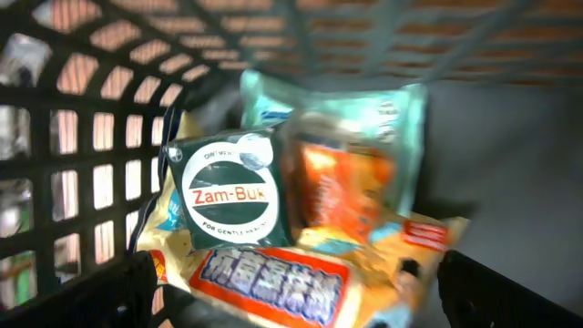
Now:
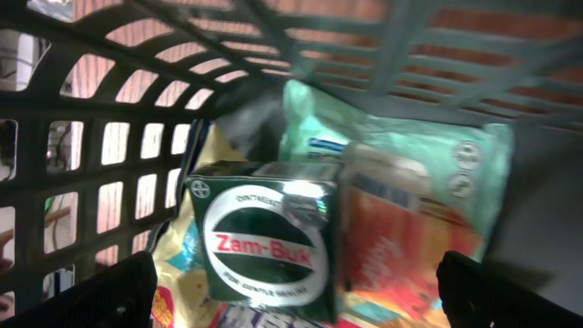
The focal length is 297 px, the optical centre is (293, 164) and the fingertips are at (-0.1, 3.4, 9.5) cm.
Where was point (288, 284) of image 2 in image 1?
[252, 221]
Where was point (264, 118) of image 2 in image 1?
[229, 107]
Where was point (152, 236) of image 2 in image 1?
[142, 213]
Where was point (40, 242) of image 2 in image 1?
[50, 210]
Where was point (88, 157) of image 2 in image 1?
[83, 141]
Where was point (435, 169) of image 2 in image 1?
[363, 123]
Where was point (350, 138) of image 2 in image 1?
[294, 107]
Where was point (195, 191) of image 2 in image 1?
[172, 157]
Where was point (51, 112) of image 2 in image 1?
[50, 103]
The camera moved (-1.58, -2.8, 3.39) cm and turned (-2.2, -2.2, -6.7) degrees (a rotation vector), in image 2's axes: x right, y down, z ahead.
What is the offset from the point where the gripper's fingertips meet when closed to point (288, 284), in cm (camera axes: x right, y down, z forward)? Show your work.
Same point in image 1: (252, 221)
Lens distortion: small
Corrected for the turn = (252, 221) rotated by (2.2, 2.2, 6.7) degrees = (258, 205)
Parallax in y = 205 - 284 = -79 px
Pixels from centre = 205 - 164 = 41 px
Depth = (focal length * move down - pixels from centre * move ahead) / parallax = (297 * (-2.8) - 41 * 3.39) / (-79) = (-831.6 - 138.99) / (-79) = -970.59 / (-79) = 12.3 cm
Right of the camera = (x - centre x) * depth / focal length = (288 - 293) * 12.3 / 297 = -0.2 cm
Down from the camera = (y - centre y) * depth / focal length = (284 - 164) * 12.3 / 297 = 5.0 cm
Offset = (right, down, depth) - fingertips = (-0.2, 5.0, 12.3) - (-0.1, 3.4, 9.5) = (-0.1, 1.6, 2.8) cm
Between the fingers? no
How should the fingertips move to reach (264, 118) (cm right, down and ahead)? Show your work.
Same point in image 1: (229, 107)
Lens distortion: small
Corrected for the turn = (229, 107) rotated by (2.2, 2.2, 6.7) degrees = (248, 89)
Parallax in y = 89 - 118 = -29 px
Pixels from centre = 89 - 164 = -75 px
Depth = (focal length * move down - pixels from centre * move ahead) / parallax = (297 * (-2.8) - (-75) * 3.39) / (-29) = (-831.6 - (-254.25)) / (-29) = -577.35 / (-29) = 19.9 cm
Right of the camera = (x - centre x) * depth / focal length = (264 - 293) * 19.9 / 297 = -1.9 cm
Down from the camera = (y - centre y) * depth / focal length = (118 - 164) * 19.9 / 297 = -3.1 cm
Offset = (right, down, depth) - fingertips = (-1.9, -3.1, 19.9) - (-0.1, 3.4, 9.5) = (-1.8, -6.5, 10.4) cm
Between the fingers? no
